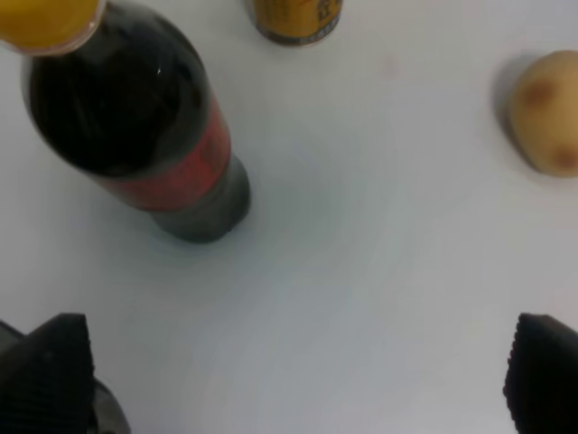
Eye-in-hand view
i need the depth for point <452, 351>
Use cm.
33.3cm
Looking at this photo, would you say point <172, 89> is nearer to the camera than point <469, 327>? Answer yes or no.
Yes
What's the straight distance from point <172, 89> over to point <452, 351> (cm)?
24.3cm
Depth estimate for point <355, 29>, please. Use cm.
37.6cm
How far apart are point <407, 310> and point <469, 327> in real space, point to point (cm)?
3.8cm
